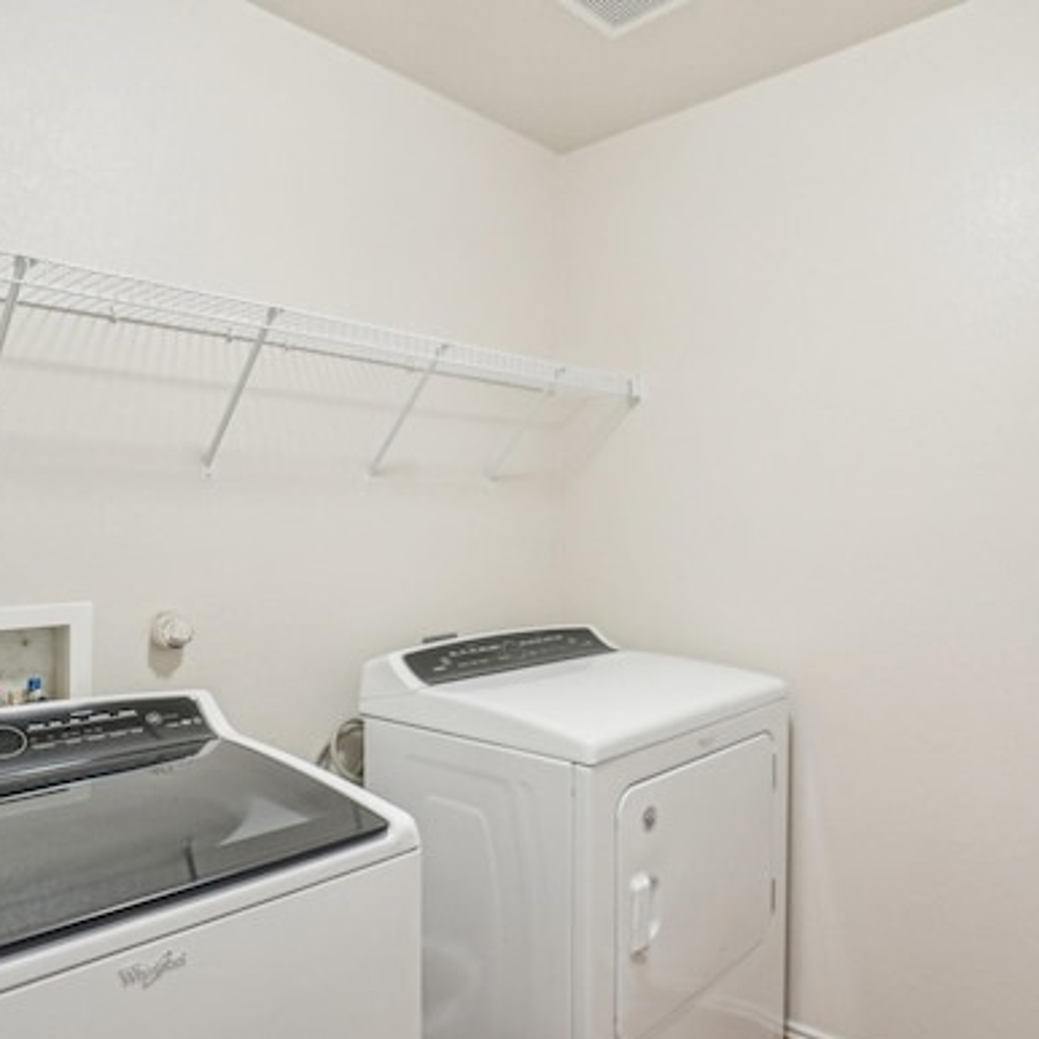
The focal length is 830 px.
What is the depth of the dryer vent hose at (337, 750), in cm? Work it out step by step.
Opposite edges: (355, 716), (355, 785)
Real span ≈ 17.6 cm
Apparent span = 785 - 716 = 69 px
Depth = focal length × real span / apparent span = 830 × 17.6 / 69 = 211.7 cm
